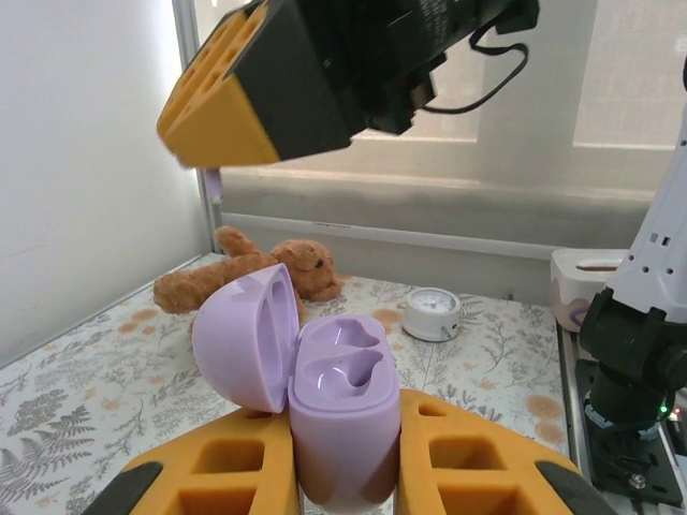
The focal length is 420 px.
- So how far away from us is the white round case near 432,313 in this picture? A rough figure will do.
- Looking through the camera, the white round case near 432,313 is about 24 inches away.
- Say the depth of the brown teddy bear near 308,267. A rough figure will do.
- The brown teddy bear near 308,267 appears at a camera distance of 28 inches.
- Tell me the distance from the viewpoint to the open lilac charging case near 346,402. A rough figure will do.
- The scene depth at the open lilac charging case near 346,402 is 3 inches.
